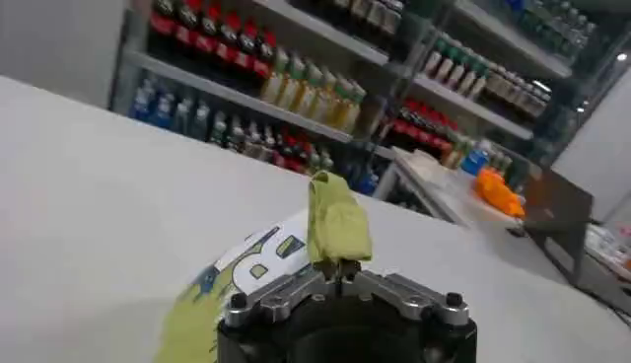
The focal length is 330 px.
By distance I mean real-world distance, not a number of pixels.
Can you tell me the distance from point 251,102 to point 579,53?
162.6 cm

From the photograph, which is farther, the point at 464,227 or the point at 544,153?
the point at 544,153

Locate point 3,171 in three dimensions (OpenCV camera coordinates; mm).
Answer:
(-329, -15, 341)

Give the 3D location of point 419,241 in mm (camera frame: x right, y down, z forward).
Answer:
(207, 112, 655)

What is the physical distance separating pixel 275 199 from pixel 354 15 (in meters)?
1.00

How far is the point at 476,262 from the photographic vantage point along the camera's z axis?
68.6cm

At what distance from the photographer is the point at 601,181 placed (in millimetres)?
2721

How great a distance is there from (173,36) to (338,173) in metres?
0.84

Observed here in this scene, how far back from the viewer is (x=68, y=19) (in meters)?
1.17

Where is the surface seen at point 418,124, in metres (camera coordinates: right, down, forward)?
(0.479, -0.286, 1.527)

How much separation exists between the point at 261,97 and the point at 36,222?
3.457 feet

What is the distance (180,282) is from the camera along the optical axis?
1.049 ft

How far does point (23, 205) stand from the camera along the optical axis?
12.42 inches

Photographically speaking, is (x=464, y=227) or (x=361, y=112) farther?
(x=361, y=112)

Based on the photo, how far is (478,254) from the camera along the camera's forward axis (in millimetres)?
736

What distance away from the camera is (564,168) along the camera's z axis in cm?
259.4

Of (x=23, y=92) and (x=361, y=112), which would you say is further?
(x=361, y=112)

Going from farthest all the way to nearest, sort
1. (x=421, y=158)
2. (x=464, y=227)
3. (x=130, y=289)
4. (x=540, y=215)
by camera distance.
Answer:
(x=421, y=158) > (x=540, y=215) > (x=464, y=227) > (x=130, y=289)

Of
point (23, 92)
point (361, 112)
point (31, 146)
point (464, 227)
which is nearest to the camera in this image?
point (31, 146)

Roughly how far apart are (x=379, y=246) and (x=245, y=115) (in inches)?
43.19

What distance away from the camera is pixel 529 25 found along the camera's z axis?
1.48m

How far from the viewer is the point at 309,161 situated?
1.44 metres

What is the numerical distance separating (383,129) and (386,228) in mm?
791
